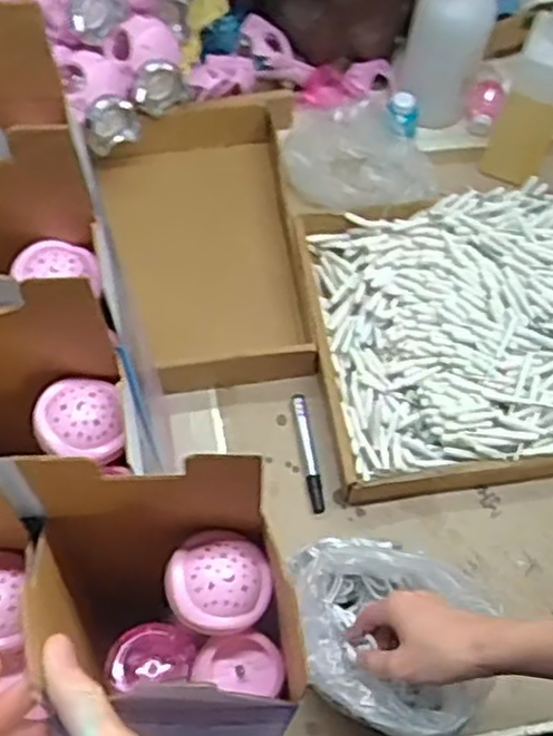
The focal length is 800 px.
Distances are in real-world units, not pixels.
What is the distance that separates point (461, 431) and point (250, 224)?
50.2cm

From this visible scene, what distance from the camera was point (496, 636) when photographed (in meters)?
0.567

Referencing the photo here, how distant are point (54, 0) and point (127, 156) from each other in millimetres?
183

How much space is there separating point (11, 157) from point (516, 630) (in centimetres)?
45.4

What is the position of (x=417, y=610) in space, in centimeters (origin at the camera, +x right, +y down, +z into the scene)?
(11.1, 19.1, 61.5)

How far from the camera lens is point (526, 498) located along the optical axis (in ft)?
2.814

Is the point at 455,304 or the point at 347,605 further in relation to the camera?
the point at 455,304

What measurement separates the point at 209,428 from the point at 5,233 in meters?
0.429

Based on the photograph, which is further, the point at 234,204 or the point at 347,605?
the point at 234,204

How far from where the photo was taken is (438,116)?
1.112 m

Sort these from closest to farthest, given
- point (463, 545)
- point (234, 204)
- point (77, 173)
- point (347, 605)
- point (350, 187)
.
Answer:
point (77, 173) < point (347, 605) < point (463, 545) < point (350, 187) < point (234, 204)

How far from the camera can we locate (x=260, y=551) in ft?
1.376

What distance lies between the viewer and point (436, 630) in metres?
0.594

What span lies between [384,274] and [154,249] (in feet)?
1.221

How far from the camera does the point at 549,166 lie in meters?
1.131

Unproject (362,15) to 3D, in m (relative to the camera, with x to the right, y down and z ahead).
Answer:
(0.109, -0.437, 1.053)

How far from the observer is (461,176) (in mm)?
1053

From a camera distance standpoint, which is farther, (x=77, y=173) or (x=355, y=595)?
(x=355, y=595)

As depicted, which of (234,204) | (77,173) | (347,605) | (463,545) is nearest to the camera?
(77,173)

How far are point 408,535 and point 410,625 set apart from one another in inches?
9.00

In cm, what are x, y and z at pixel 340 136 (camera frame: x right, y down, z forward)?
(8.1, -28.7, 104.0)

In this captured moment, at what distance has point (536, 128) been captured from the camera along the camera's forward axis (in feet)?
3.643

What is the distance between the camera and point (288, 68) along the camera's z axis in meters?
1.071
